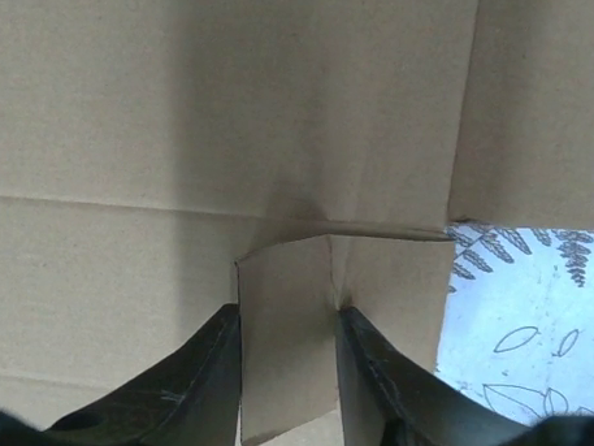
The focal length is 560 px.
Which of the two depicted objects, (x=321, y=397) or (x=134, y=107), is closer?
(x=134, y=107)

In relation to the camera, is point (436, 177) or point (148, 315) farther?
point (148, 315)

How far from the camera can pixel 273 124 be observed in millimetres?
135

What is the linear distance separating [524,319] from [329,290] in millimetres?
52

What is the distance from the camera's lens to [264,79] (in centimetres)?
13.2

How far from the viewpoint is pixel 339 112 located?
132mm

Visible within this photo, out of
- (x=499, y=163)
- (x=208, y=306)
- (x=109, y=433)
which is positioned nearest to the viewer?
(x=109, y=433)

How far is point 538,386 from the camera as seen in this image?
0.152 m

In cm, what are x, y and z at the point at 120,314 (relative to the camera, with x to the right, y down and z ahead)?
(-5.1, 2.6, 16.0)

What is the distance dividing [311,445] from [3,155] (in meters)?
0.120

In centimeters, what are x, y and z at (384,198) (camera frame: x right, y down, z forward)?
(2.1, -0.6, 13.8)

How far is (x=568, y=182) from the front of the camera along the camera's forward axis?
0.132 metres

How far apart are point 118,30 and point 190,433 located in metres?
0.099

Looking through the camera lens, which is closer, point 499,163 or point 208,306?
point 499,163

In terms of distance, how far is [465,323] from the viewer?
0.148 meters

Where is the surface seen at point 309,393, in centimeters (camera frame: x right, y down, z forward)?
(0.4, 4.9, 15.8)

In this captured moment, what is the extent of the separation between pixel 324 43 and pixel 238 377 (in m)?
0.082

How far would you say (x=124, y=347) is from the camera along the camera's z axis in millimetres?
164

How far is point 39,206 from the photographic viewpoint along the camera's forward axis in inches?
5.94

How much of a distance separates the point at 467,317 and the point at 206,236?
0.237ft

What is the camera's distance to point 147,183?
14.5cm

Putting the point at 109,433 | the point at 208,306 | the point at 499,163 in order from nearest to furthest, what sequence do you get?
the point at 109,433, the point at 499,163, the point at 208,306

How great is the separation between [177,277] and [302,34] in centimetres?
7.1
